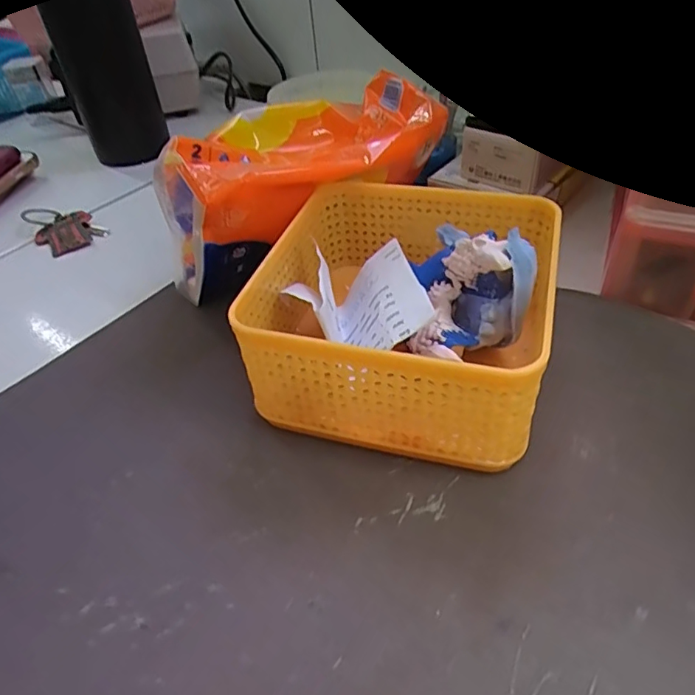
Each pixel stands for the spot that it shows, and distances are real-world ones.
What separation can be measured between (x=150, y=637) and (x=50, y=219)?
1.159 feet

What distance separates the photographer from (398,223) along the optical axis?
1.027 feet

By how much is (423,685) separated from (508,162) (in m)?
0.291

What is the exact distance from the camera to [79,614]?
207 millimetres

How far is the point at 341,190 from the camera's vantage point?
0.306 meters

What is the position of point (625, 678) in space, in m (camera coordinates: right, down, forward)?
(0.090, 0.108, 0.178)

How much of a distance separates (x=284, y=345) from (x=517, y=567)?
0.124m

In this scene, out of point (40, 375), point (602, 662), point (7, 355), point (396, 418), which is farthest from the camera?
point (7, 355)

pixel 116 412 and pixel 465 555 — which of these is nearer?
pixel 465 555

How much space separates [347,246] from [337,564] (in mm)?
189

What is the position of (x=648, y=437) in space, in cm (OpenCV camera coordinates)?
(13.4, 4.0, 24.3)

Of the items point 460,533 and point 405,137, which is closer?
point 460,533

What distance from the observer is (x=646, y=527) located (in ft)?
0.701

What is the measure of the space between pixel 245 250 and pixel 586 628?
234 millimetres

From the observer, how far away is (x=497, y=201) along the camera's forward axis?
11.28 inches

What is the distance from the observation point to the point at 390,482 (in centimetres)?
23.6

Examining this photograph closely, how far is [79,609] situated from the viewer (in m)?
0.208

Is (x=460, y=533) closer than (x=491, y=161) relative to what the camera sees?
Yes

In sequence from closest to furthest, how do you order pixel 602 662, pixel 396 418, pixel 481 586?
pixel 602 662 < pixel 481 586 < pixel 396 418

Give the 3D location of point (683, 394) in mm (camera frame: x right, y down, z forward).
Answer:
(159, 22, 258)

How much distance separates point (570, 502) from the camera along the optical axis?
0.224 metres

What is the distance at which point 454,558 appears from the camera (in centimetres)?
21.1

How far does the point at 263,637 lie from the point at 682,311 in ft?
0.839
